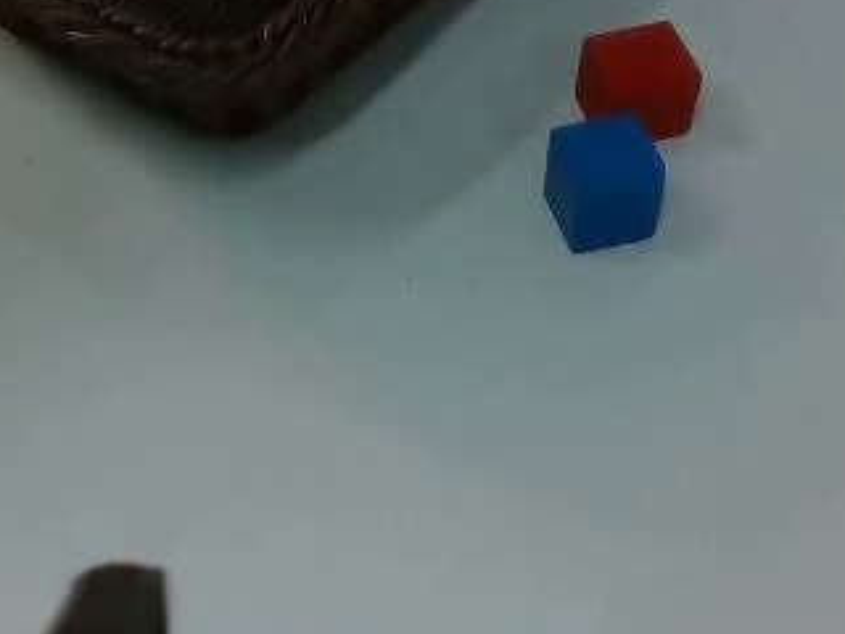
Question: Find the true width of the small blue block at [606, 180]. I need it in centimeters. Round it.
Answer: Something like 4 centimeters.

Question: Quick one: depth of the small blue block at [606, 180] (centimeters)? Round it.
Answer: Its depth is about 49 centimeters.

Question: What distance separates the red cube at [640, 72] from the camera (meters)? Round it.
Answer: I'd estimate 0.53 meters.

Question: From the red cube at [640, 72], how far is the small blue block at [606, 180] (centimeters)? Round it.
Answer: Close to 5 centimeters.

